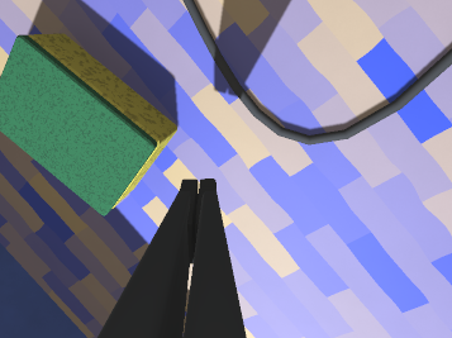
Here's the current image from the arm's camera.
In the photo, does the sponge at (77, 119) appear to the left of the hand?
Yes.
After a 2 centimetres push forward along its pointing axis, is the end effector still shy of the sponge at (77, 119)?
Yes.
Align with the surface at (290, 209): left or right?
Going by the photo, right.
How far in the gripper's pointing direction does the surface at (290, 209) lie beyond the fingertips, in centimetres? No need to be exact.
About 4 centimetres, forward only.
